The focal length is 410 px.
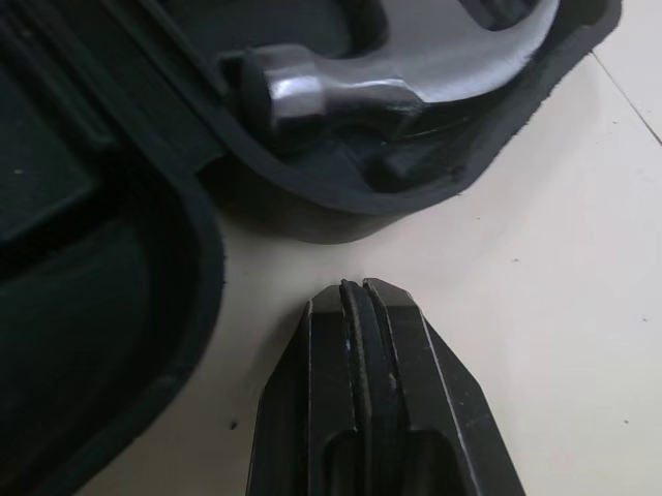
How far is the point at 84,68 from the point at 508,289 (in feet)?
0.370

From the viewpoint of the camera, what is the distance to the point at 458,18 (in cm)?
10.2

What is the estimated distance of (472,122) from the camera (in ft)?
0.334

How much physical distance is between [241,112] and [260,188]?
18 millimetres

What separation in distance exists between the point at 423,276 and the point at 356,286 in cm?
3.3

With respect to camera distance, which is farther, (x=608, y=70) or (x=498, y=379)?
(x=608, y=70)

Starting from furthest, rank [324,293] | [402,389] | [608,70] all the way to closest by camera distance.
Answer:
[608,70] > [324,293] > [402,389]

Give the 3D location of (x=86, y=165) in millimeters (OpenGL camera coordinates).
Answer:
(-45, 15, -75)

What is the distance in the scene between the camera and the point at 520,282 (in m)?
0.118

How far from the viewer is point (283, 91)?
0.256 feet

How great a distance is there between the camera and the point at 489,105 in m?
0.103

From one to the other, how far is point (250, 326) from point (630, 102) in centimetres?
17.0

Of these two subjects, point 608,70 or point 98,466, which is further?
point 608,70

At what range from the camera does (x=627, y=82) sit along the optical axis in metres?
0.163

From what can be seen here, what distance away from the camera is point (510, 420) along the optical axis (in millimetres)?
104

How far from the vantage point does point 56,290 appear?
7.4cm

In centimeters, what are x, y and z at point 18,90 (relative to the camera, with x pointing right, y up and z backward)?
(-5.8, 2.9, -7.6)

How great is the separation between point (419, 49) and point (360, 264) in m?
0.054

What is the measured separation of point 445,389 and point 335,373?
0.017 meters

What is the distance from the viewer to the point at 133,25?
7.5 cm

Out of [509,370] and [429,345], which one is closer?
[429,345]

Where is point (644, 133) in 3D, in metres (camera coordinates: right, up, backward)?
(0.122, 0.043, -0.156)

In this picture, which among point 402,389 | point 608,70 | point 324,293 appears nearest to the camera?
point 402,389
